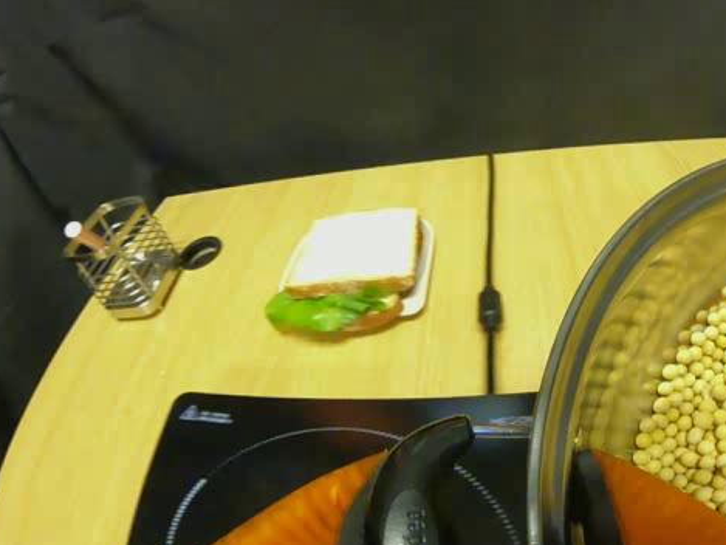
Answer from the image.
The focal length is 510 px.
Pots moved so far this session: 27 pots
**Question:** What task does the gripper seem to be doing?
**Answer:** It seems to be moving or handling the metal pot near the cooktop.

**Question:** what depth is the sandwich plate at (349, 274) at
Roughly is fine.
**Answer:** 37 cm

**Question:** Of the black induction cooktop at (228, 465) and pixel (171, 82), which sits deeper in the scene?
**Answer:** Pixel (171, 82)

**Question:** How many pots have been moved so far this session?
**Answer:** 27 pots

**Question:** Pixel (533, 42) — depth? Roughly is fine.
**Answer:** 44 cm

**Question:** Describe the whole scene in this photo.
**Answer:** A light wooden table stands in front of a dark cloth backdrop, with a sandwich on a pale plate, a wire holder and a black cable on it. A black cooktop is at the front, and a metal pot holding round, pale yellow bean-like pieces is on the right. Orange and black gripper parts show at the bottom edge.

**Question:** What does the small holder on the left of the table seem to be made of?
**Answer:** It seems to be made of metal wire.

